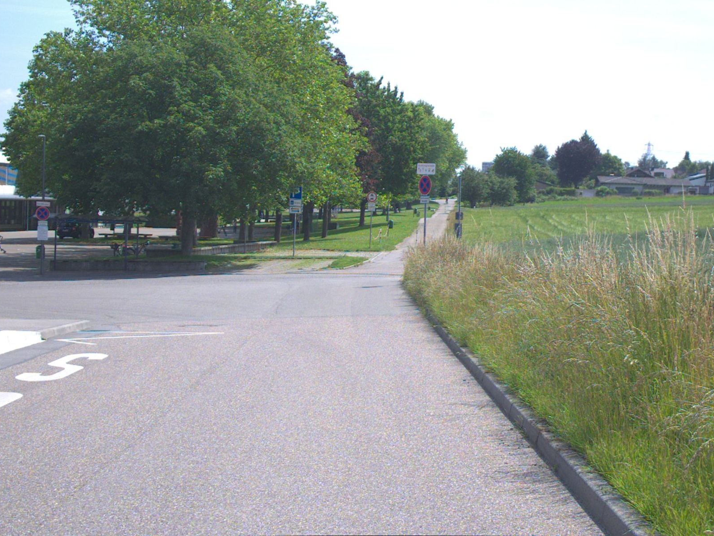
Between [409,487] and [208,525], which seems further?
[409,487]

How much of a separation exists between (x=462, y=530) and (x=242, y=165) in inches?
2274

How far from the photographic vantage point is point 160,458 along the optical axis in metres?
10.6

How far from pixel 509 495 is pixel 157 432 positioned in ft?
12.5

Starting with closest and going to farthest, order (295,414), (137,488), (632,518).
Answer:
(632,518), (137,488), (295,414)

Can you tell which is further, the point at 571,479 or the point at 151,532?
the point at 571,479

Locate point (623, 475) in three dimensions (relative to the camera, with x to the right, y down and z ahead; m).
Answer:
(1.48, 1.14, 8.49)

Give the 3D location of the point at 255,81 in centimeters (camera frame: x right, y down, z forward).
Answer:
(-456, -837, 6902)

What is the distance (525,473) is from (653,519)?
2479 millimetres

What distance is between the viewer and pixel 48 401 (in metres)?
14.1

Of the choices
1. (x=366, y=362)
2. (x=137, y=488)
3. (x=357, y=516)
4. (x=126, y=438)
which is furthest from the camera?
(x=366, y=362)

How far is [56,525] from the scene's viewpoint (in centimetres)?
805

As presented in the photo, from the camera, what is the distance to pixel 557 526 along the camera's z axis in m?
8.12

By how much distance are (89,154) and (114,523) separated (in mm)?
61440

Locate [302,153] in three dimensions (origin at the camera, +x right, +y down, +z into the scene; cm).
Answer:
(-237, -494, 6656)

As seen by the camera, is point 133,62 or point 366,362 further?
point 133,62

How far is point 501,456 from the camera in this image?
10.7 meters

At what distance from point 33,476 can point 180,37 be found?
230 feet

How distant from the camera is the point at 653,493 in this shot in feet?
25.3

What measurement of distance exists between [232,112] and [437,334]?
4371 centimetres

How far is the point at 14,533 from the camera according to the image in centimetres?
788

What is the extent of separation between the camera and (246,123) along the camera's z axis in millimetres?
65389

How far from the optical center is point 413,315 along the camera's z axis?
29615mm
